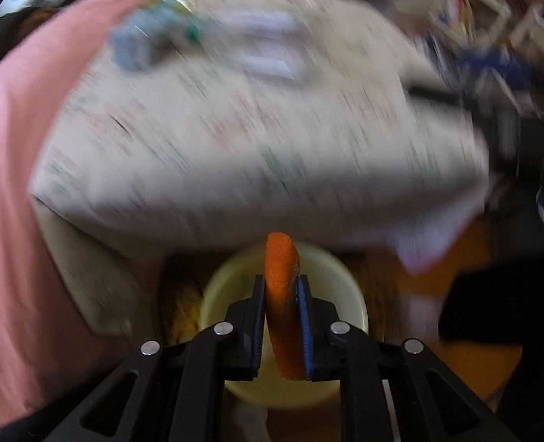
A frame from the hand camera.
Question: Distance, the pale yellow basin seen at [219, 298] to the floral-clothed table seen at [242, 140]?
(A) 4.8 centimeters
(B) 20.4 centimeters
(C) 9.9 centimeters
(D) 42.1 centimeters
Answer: B

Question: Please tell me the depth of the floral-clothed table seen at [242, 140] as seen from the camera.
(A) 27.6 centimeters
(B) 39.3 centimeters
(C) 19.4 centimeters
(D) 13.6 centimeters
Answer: D

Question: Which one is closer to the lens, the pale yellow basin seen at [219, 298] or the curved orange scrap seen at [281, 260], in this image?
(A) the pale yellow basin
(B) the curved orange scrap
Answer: B

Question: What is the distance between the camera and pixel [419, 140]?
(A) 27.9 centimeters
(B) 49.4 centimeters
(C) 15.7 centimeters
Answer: C

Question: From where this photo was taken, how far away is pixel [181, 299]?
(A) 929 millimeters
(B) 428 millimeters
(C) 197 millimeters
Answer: B

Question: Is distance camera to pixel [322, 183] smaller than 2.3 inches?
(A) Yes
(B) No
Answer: B

